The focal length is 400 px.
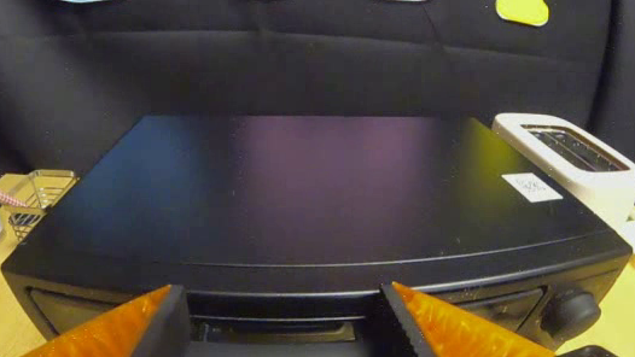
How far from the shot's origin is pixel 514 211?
8.06 inches

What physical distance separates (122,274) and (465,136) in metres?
0.27

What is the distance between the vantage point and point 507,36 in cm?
71.4

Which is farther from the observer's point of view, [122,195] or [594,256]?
[122,195]

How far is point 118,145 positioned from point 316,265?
19.1 centimetres

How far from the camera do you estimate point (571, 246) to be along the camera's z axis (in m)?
0.17

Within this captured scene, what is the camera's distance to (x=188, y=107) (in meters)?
0.66

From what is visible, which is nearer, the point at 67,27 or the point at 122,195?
the point at 122,195

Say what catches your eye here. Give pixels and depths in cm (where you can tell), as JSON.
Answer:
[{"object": "small wire basket", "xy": [44, 192]}, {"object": "round knob", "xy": [567, 311], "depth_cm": 17.1}, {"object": "white slot toaster", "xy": [576, 159], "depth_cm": 36.1}, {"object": "black toaster oven", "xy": [315, 192], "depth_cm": 22.0}]

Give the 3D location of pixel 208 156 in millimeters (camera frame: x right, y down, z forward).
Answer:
(-72, -16, 256)

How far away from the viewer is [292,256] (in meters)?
0.17

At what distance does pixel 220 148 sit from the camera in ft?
0.88

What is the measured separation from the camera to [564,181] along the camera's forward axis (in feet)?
1.10

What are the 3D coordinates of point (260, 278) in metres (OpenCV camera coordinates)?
(-0.022, 0.047, 0.155)

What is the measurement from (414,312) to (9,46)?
0.75m

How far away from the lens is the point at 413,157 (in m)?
0.27

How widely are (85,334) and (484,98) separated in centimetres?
83.8

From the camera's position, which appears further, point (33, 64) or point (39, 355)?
point (33, 64)
